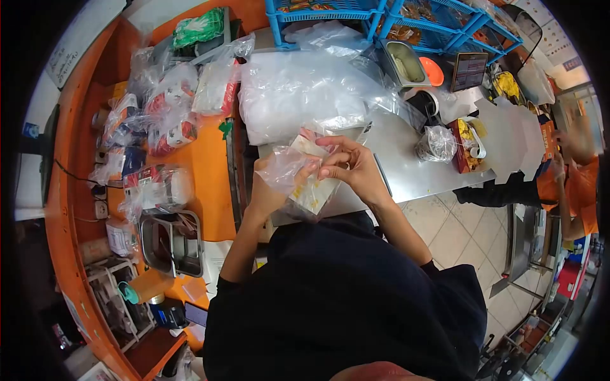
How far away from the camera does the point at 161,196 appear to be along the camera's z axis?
0.403m

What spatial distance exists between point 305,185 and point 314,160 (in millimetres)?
58

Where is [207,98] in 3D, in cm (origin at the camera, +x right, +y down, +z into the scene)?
(-29.8, -27.8, 43.0)

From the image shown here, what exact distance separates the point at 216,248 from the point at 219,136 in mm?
335

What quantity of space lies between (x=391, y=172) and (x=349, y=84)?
0.284 metres

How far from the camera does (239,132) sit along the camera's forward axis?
56.0 cm

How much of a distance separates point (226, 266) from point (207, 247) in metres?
0.237

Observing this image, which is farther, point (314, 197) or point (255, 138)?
point (255, 138)

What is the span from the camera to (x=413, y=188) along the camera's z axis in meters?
0.517

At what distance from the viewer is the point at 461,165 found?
0.488 metres

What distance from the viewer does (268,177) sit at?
0.237 meters

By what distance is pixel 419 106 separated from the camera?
1.498 feet

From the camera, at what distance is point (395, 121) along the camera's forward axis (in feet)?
1.756

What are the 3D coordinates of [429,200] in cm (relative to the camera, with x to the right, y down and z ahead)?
(91.2, 1.8, 137.0)

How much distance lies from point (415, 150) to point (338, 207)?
0.923 feet

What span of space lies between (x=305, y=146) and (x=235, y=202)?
0.941ft

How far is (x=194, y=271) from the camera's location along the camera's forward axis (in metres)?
0.561

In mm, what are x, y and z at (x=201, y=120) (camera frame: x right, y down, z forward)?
(-346, -238, 491)

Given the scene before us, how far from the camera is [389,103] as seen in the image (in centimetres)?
48.9
